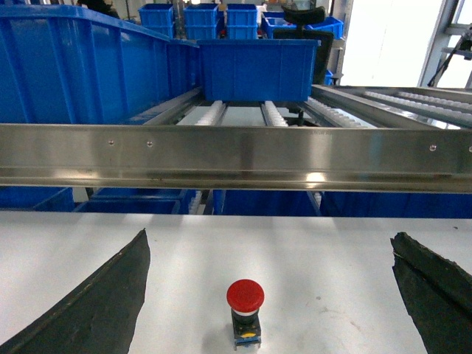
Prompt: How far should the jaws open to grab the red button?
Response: about 37 millimeters

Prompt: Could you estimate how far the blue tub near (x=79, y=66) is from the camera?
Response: about 400 millimeters

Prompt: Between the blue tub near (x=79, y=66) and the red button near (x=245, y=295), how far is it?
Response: about 366 millimeters

